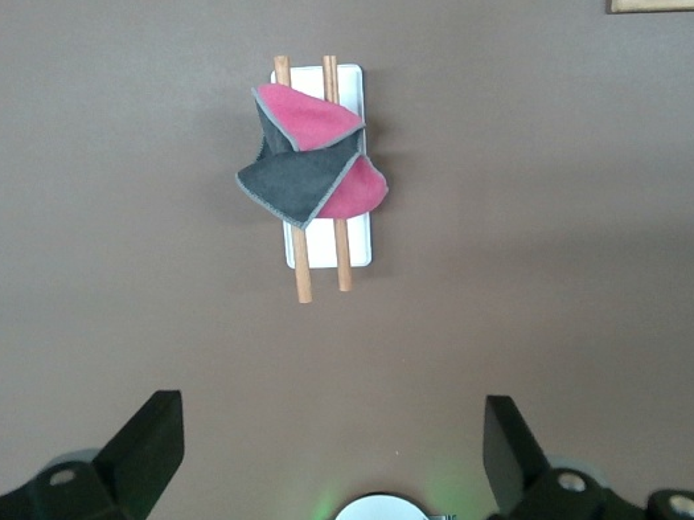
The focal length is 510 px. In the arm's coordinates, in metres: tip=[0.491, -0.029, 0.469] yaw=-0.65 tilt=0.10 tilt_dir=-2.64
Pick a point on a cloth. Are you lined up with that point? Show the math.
Cloth: at (311, 155)
Going straight down, the gripper lands at: (373, 211)
Gap right in the picture ~ -0.053 m
Gap up in the picture ~ 0.074 m
Picture right, in the arm's axes = (cos(yaw), sin(yaw)) = (cos(-0.65), sin(-0.65)) = (0.796, -0.605)
Picture up, in the arm's axes = (-sin(yaw), cos(yaw)) = (0.605, 0.796)
Move = gap right * picture right + gap up * picture up = -0.053 * (0.796, -0.605) + 0.074 * (0.605, 0.796) = (0.003, 0.091) m
Target = tip + move = (0.491, -0.029) + (0.003, 0.091) = (0.494, 0.062) m
Length of the move = sqrt(0.003**2 + 0.091**2) = 0.091 m
Lined up (within 0.02 m)? 0.091 >= 0.02, so no
